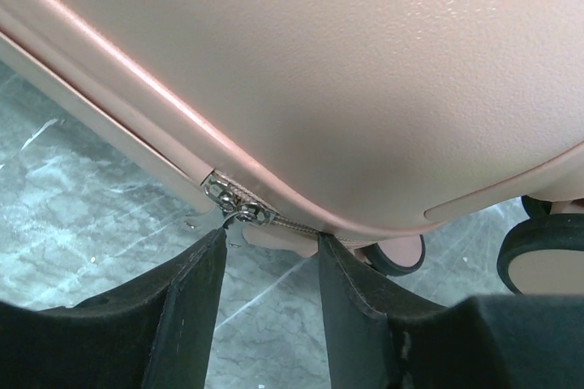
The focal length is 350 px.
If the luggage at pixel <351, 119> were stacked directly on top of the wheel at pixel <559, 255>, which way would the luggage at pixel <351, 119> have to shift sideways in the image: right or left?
right
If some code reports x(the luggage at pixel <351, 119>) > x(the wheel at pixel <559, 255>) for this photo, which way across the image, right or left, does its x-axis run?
left
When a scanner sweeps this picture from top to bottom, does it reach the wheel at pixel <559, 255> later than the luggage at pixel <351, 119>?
yes
